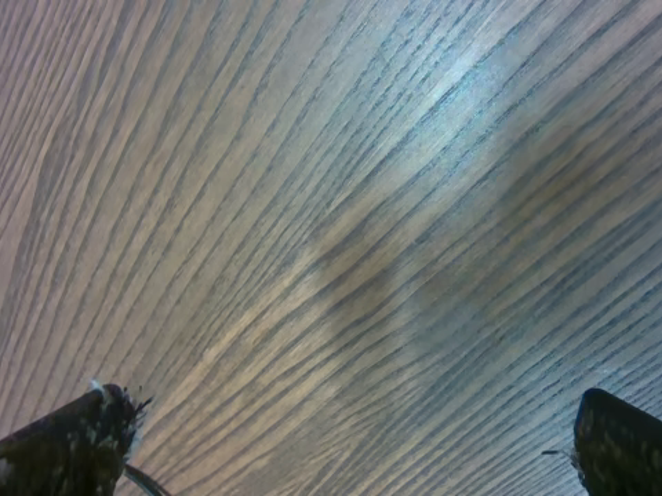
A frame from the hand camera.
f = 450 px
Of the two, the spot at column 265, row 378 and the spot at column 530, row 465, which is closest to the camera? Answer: The spot at column 530, row 465 is closest.
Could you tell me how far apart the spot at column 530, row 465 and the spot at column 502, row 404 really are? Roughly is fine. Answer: I'd say 1 in.
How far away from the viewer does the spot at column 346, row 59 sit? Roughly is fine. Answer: Close to 6 in.
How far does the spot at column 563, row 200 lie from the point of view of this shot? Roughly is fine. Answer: I'd estimate 5 in.
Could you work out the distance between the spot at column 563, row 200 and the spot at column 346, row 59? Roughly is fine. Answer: Roughly 3 in in a straight line.
